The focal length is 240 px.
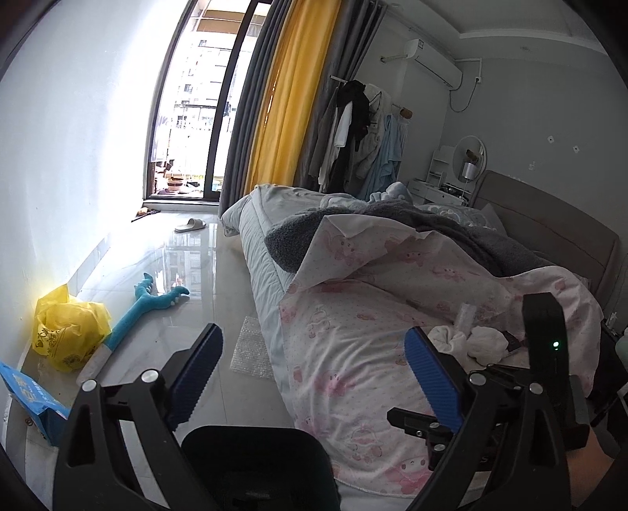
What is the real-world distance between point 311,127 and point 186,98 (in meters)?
1.307

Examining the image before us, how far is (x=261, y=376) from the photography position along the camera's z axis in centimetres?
70.7

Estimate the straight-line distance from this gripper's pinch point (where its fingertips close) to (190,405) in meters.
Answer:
0.077

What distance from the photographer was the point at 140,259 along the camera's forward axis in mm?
1103

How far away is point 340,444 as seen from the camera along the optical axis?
0.261 meters

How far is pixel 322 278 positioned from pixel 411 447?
0.965 feet

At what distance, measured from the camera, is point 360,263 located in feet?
1.339

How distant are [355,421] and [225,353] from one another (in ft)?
2.039

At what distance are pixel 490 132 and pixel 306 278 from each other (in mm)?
2711

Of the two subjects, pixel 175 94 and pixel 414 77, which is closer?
pixel 175 94

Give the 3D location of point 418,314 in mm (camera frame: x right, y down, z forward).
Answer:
(199, 100, 411)

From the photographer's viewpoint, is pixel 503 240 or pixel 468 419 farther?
pixel 503 240

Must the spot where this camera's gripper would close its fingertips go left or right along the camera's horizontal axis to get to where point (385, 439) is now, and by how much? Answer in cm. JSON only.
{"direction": "right", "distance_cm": 8.5}

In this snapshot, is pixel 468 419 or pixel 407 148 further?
pixel 407 148

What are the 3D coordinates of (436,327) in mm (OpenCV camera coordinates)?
(184, 99, 314)

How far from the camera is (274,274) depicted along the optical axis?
0.608 metres

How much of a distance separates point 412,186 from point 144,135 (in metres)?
2.766

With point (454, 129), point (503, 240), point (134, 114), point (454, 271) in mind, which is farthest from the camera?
point (454, 129)

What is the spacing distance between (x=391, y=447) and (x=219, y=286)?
1.045 meters

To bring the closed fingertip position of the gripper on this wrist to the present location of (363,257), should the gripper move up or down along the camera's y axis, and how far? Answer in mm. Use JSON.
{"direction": "up", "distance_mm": 40}

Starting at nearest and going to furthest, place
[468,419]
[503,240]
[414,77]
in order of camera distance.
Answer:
[468,419], [503,240], [414,77]

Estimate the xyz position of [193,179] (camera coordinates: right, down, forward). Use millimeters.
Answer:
(-1377, -939, 2465)

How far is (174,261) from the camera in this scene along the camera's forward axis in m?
1.187

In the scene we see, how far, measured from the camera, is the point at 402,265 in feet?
1.441

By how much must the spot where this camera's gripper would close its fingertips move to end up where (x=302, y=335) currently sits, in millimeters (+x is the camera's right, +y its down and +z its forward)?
(-17, 97, 279)

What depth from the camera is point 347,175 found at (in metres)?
1.969

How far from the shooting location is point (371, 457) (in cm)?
21.2
